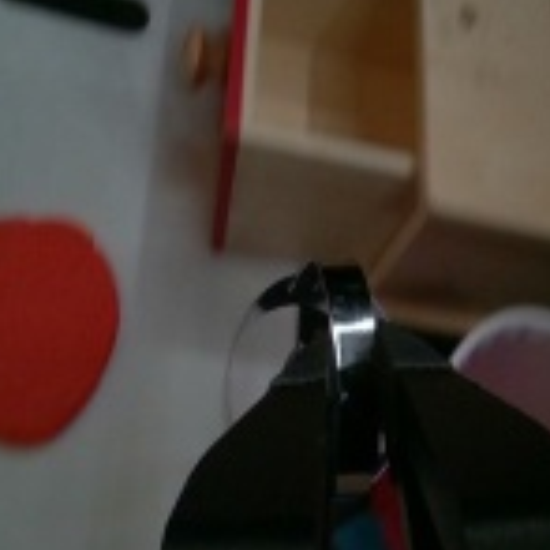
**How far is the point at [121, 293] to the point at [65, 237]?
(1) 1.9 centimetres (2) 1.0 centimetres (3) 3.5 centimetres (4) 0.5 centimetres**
(3)

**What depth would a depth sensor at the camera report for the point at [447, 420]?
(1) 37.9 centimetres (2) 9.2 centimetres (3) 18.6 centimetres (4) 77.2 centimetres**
(2)

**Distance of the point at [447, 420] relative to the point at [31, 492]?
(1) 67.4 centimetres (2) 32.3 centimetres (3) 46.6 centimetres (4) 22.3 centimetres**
(4)

